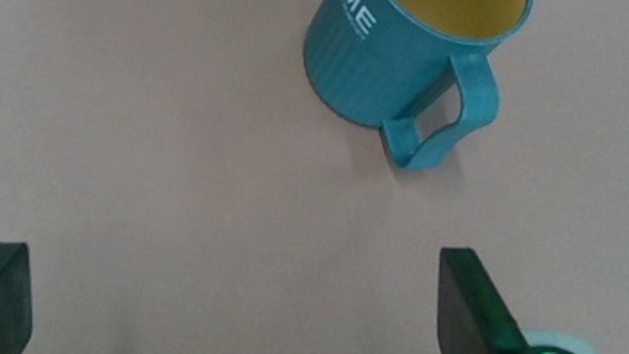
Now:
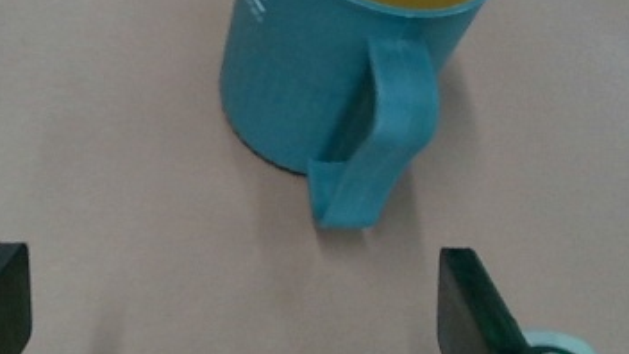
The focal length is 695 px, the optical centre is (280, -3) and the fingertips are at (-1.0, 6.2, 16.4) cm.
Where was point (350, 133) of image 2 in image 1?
[424, 108]
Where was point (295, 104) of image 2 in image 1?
[382, 89]
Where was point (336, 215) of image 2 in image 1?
[417, 162]
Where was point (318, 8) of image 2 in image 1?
[415, 38]
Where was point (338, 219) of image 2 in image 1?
[417, 164]
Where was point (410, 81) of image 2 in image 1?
[481, 84]
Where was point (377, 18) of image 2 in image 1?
[459, 46]
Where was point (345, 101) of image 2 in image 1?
[423, 88]
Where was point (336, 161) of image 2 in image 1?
[405, 118]
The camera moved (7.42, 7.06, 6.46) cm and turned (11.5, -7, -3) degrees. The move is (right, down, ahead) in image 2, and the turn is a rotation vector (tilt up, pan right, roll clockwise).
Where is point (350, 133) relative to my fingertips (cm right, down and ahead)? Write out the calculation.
In image 1: (424, 108)
Lens distortion: small
With the camera's turn undone = (424, 108) rotated by (-11.5, 7, 3) degrees = (516, 275)
Parallax in x = 516 − 350 = 166 px
Pixels from centre = 516 − 280 = 236 px
Depth = (focal length × move right − pixels from centre × move ahead) / parallax = (695 × 7.42 − 236 × 6.46) / 166 = (5156.9 − 1524.56) / 166 = 3632.34 / 166 = 21.9 cm
Right of the camera = (x − centre x) × depth / focal length = (350 − 280) × 21.9 / 695 = 2.2 cm
Down from the camera = (y − centre y) × depth / focal length = (133 − (-3)) × 21.9 / 695 = 4.3 cm
Offset = (right, down, depth) − fingertips = (2.2, 4.3, 21.9) − (-1.0, 6.2, 16.4) = (3.2, -1.9, 5.5) cm
If I closed now, would that point be between the fingertips? no
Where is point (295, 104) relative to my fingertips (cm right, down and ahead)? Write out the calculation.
In image 1: (382, 89)
Lens distortion: small
With the camera's turn undone = (382, 89) rotated by (-11.5, 7, 3) degrees = (469, 250)
Parallax in x = 469 − 295 = 174 px
Pixels from centre = 469 − 280 = 189 px
Depth = (focal length × move right − pixels from centre × move ahead) / parallax = (695 × 7.42 − 189 × 6.46) / 174 = (5156.9 − 1220.94) / 174 = 3935.96 / 174 = 22.6 cm
Right of the camera = (x − centre x) × depth / focal length = (295 − 280) × 22.6 / 695 = 0.5 cm
Down from the camera = (y − centre y) × depth / focal length = (104 − (-3)) × 22.6 / 695 = 3.5 cm
Offset = (right, down, depth) − fingertips = (0.5, 3.5, 22.6) − (-1.0, 6.2, 16.4) = (1.5, -2.7, 6.2) cm
If I closed now, would that point be between the fingertips? no
